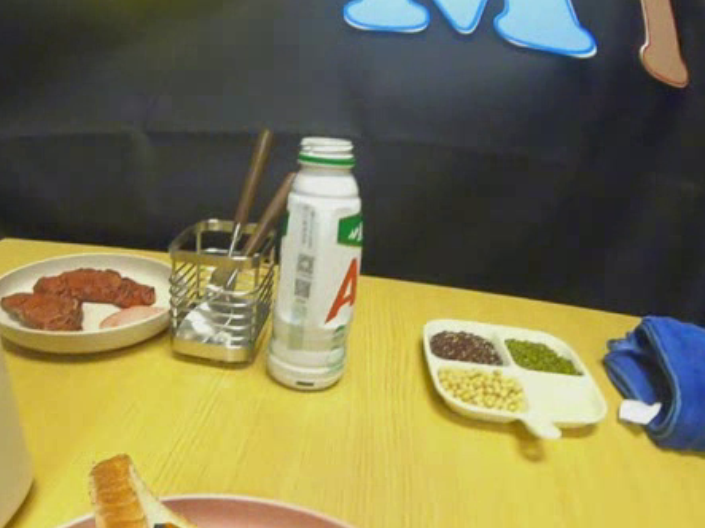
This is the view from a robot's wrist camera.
Input: What's the z-distance of the spot at <422, 506> from the camera, in millimetres?
Output: 297 millimeters
Input: If I'm looking through this camera, how far away is the spot at <432, 433>, in millimetres?
Output: 376 millimeters
Input: I want to know how far the spot at <179, 482> is from the camera. (Unit: millimetres)
Output: 283 millimeters
Input: Can you tell how far the spot at <440, 331> is from the camera, in millimetres?
Output: 516 millimeters
Input: Report the depth value at the spot at <315, 123>. (Unit: millimetres)
Output: 683 millimeters
Input: Estimate the real-world distance between the spot at <440, 331> and the spot at <417, 382>. (Unit: millimetres)
Output: 85 millimeters
Input: Along the viewing direction, how far away is the spot at <99, 312>, in millimetres?
Output: 468 millimeters
